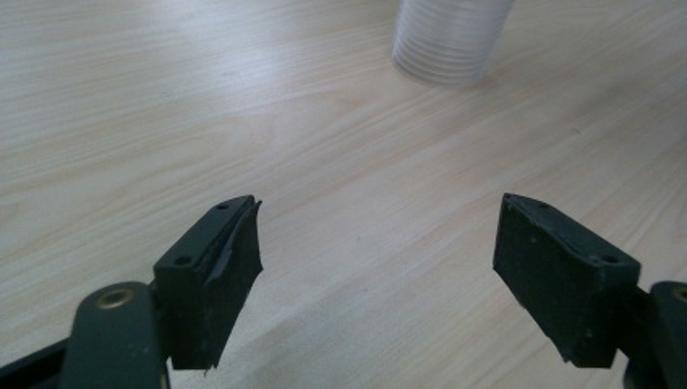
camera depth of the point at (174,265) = 7 centimetres
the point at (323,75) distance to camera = 24 centimetres
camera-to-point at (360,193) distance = 18 centimetres
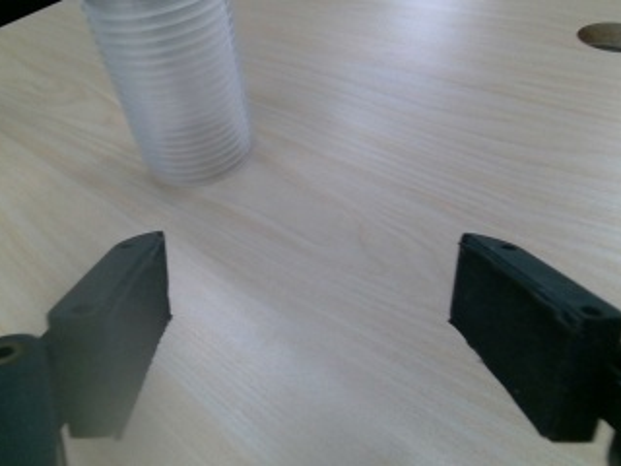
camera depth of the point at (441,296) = 19 centimetres
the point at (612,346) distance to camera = 7 centimetres
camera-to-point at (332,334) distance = 18 centimetres
